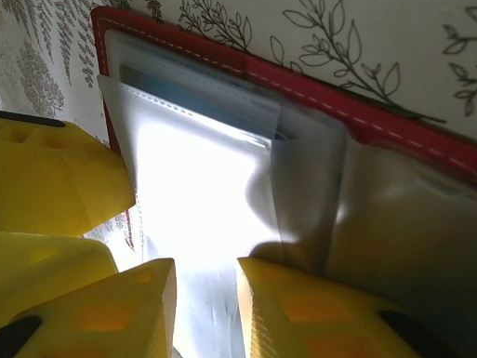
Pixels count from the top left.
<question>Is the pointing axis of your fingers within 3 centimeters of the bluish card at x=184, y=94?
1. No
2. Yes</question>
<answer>1</answer>
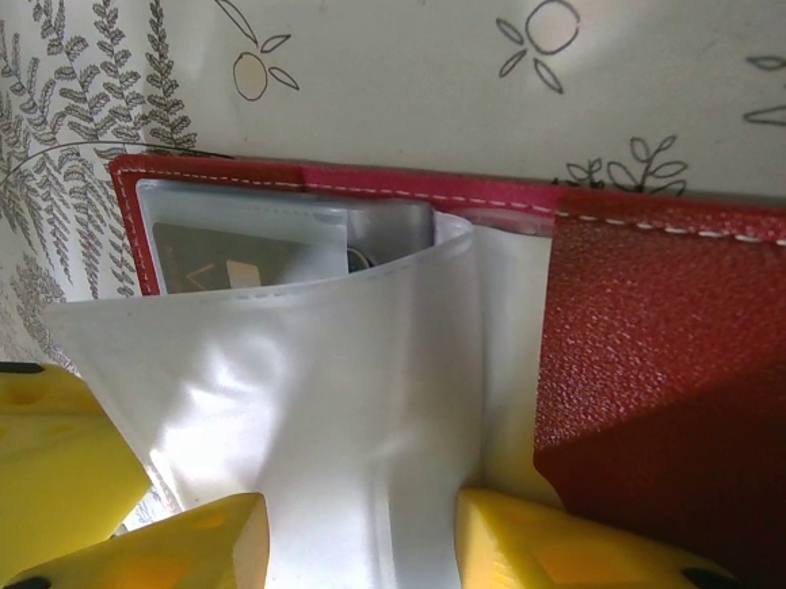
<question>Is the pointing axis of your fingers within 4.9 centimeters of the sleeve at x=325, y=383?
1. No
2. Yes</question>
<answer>2</answer>
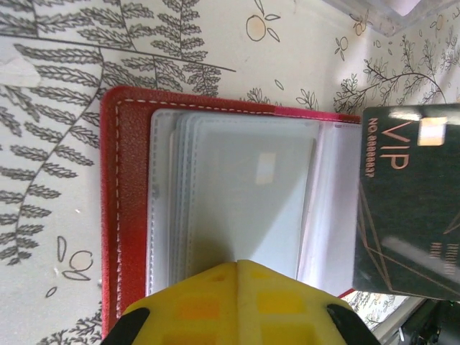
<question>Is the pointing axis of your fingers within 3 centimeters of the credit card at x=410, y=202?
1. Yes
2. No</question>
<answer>2</answer>
